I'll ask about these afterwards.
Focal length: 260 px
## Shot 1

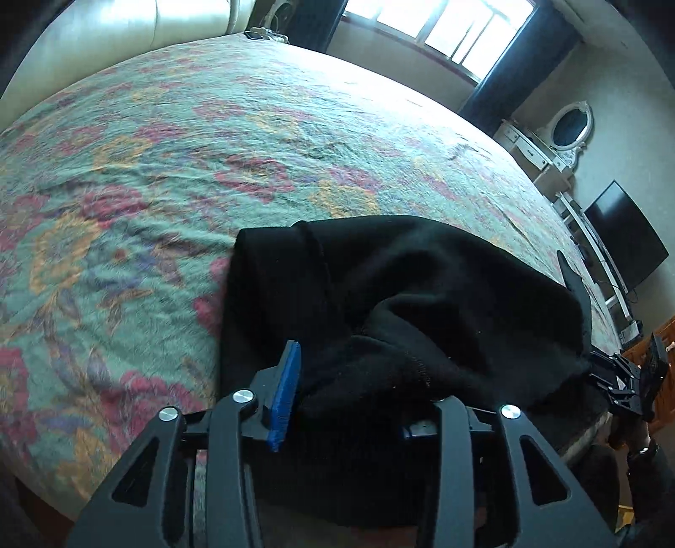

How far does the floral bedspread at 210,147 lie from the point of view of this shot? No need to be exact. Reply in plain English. Measured from the camera, the floral bedspread at 210,147 is 8 inches away.
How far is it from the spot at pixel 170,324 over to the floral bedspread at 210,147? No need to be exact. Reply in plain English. Going straight from the spot at pixel 170,324 to the floral bedspread at 210,147 covers 8 inches.
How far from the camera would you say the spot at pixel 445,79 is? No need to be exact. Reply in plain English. In camera coordinates, the spot at pixel 445,79 has a depth of 82 inches.
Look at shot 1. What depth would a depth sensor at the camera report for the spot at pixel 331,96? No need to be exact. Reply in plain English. The distance from the camera to the spot at pixel 331,96 is 17 inches.
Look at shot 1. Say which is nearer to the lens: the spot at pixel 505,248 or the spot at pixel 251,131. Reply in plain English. In the depth comparison of the spot at pixel 505,248 and the spot at pixel 251,131, the closer one is the spot at pixel 251,131.
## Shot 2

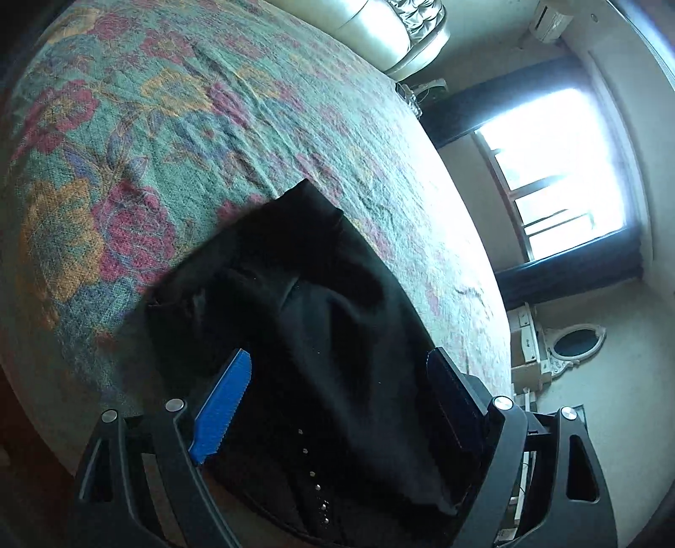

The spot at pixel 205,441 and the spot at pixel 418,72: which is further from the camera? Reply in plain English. Of the pair the spot at pixel 205,441 and the spot at pixel 418,72, the one farther out is the spot at pixel 418,72.
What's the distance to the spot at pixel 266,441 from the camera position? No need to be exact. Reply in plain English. The z-distance from the camera to the spot at pixel 266,441 is 5 inches.
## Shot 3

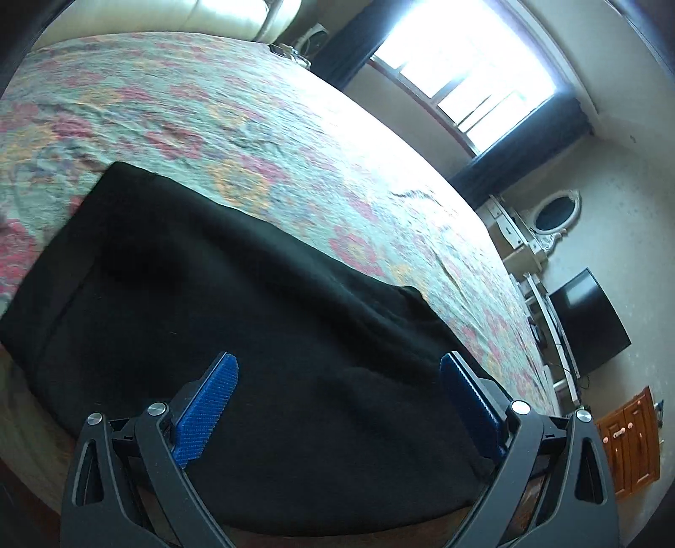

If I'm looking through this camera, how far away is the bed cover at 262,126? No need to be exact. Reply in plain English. Looking through the camera, the bed cover at 262,126 is about 13 inches away.
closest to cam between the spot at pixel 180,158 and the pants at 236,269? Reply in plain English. In the comparison between the spot at pixel 180,158 and the pants at 236,269, the closer to the camera is the pants at 236,269.
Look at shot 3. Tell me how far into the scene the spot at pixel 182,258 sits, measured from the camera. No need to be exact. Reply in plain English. The spot at pixel 182,258 sits 5 inches from the camera.
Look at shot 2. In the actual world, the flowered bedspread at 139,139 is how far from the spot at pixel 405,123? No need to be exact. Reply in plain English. The actual distance between the flowered bedspread at 139,139 and the spot at pixel 405,123 is close to 39 inches.
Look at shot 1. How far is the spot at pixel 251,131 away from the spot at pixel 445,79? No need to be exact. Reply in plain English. The segment joining the spot at pixel 251,131 and the spot at pixel 445,79 has a length of 122 inches.
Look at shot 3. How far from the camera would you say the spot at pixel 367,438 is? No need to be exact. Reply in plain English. The picture puts the spot at pixel 367,438 at a depth of 6 inches.
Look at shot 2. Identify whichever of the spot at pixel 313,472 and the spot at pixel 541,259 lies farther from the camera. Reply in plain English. Of the spot at pixel 313,472 and the spot at pixel 541,259, the one farther from the camera is the spot at pixel 541,259.
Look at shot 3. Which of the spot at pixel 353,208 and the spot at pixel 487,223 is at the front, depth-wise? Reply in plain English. Between the spot at pixel 353,208 and the spot at pixel 487,223, the one more in the foreground is the spot at pixel 353,208.
